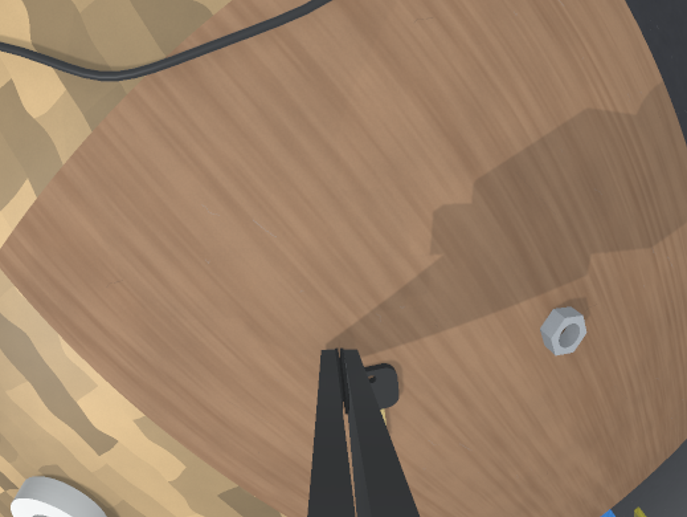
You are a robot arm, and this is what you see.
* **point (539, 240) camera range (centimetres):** 16.1
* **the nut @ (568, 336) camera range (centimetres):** 17.4
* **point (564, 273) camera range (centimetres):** 16.8
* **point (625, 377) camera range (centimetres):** 20.0
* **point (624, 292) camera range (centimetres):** 17.8
